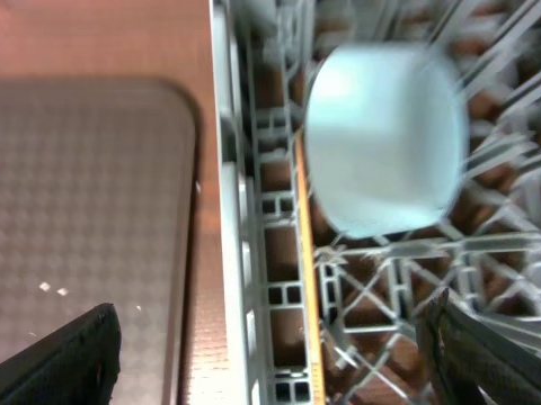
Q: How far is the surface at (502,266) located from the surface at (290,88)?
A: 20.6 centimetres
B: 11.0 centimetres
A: A
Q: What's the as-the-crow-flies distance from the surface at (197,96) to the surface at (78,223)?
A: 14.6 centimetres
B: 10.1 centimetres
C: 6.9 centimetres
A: A
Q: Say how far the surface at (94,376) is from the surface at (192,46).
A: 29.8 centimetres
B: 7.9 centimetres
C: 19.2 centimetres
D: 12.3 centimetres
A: A
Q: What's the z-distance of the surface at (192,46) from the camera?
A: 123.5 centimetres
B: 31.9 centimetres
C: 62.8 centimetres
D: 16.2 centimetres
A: B
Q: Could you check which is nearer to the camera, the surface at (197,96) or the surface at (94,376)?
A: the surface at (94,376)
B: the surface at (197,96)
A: A
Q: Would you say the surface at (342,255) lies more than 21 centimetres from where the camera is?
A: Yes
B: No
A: A
